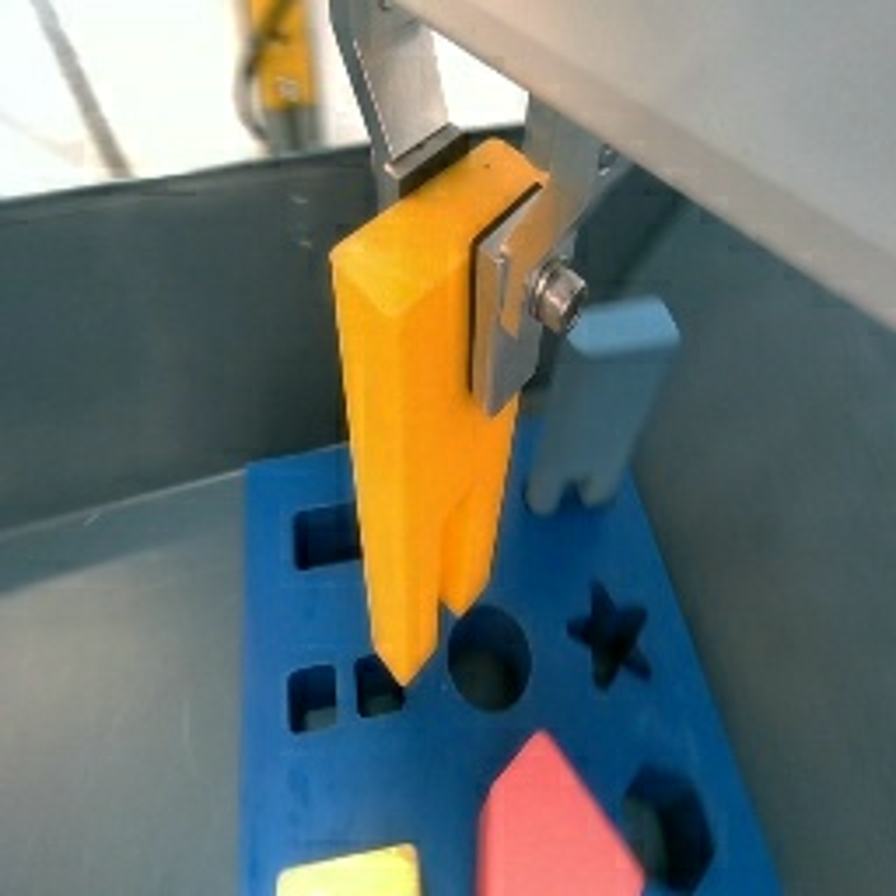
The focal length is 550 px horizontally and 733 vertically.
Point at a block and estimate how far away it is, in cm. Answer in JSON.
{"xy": [432, 467], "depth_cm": 15.1}
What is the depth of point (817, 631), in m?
0.279
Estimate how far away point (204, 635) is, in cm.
32.3
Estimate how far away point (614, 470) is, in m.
0.304
